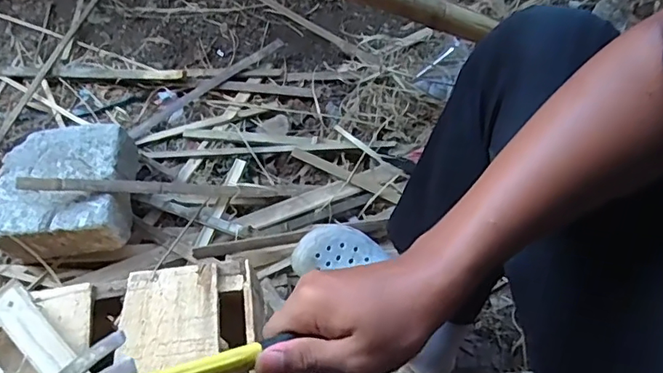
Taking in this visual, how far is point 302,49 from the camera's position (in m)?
1.08

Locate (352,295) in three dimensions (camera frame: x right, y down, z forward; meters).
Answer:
(0.013, 0.070, 0.345)

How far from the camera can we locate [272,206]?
883 mm

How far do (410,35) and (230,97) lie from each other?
37.7 cm

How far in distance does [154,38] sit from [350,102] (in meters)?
0.44

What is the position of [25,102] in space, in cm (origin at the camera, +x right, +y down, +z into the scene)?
(-58.8, -16.2, 99.1)

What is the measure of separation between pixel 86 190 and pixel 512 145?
622 mm

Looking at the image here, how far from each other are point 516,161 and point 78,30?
1012 millimetres

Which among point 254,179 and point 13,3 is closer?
point 254,179

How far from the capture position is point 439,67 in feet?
3.31

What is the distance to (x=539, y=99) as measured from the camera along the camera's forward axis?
478 millimetres

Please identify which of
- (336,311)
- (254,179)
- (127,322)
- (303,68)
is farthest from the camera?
(303,68)

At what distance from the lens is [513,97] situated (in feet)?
1.59

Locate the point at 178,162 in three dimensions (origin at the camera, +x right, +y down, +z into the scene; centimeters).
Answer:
(-27.5, -4.3, 94.0)

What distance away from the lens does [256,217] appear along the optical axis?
86.0 cm

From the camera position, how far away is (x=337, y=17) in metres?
1.14

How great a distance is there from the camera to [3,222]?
75.6 centimetres

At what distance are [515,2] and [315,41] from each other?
0.42 m

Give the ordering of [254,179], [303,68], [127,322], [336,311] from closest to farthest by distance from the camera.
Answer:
[336,311] < [127,322] < [254,179] < [303,68]

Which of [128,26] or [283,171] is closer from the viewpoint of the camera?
[283,171]

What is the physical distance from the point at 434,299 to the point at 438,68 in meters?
0.73

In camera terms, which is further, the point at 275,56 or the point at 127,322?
the point at 275,56

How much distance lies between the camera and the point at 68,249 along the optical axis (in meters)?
0.82
